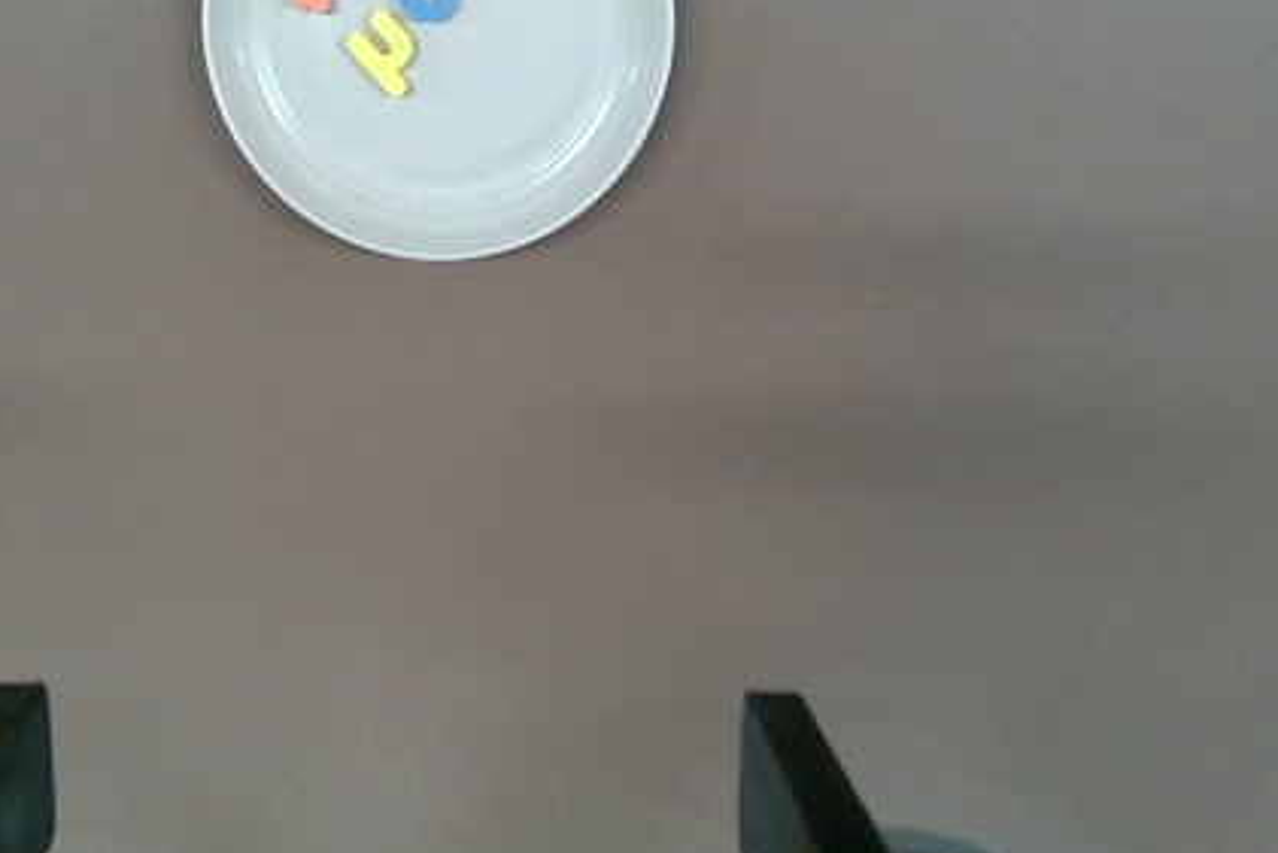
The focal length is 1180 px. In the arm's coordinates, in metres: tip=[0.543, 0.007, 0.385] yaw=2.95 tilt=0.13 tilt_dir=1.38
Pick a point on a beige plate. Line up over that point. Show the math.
Beige plate: pixel (538, 180)
Going straight down, the gripper lands at: (450, 217)
Offset right in the image: about 0.040 m
Offset up in the image: about 0.016 m
Image right, in the arm's axes = (cos(yaw), sin(yaw)) = (cos(2.95), sin(2.95)) = (-0.982, 0.190)
Image up, in the arm's axes = (-sin(yaw), cos(yaw)) = (-0.190, -0.982)
Move = offset right * image right + offset up * image up = 0.040 * (-0.982, 0.190) + 0.016 * (-0.190, -0.982) = (-0.042, -0.008) m
Goal = tip + move = (0.543, 0.007) + (-0.042, -0.008) = (0.501, -0.001) m
Length of the move = sqrt((-0.042)^2 + (-0.008)^2) = 0.043 m
Lined up to begin with (within 0.02 m)? 0.043 >= 0.02, so no
